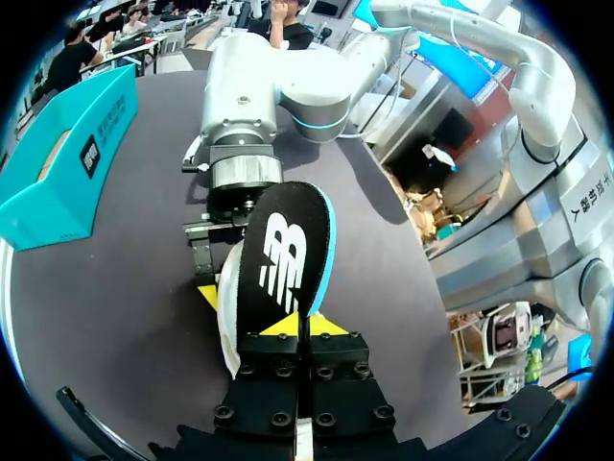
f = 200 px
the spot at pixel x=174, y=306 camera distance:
0.202 m.
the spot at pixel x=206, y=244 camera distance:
0.201 m.
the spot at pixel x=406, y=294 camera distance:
0.342 m.
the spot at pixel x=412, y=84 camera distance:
1.893 m.
